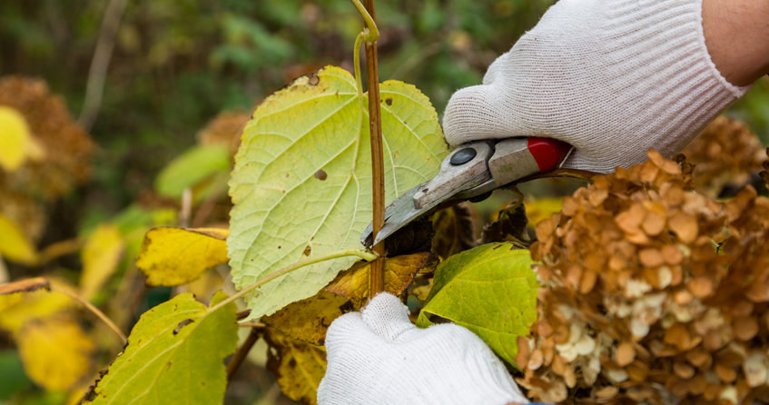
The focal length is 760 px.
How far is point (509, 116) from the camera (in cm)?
39.4
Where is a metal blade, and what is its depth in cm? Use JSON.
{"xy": [409, 212], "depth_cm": 38.0}
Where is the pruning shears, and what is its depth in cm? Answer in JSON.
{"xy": [471, 177], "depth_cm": 38.5}
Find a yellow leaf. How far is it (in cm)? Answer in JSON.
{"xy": [391, 281], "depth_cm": 39.1}
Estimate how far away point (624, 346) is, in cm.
28.3
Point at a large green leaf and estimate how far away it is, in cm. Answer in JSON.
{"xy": [320, 179], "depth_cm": 41.3}
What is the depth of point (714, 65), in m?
0.36
